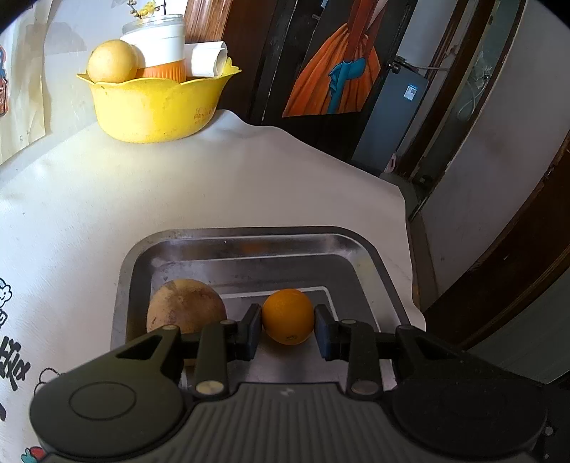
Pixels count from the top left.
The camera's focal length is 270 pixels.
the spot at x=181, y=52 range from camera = 23 cm.
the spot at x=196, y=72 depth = 28 cm.
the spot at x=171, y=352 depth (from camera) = 8 cm.
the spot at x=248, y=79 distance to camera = 50 cm.
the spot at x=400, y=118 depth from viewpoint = 144 cm.
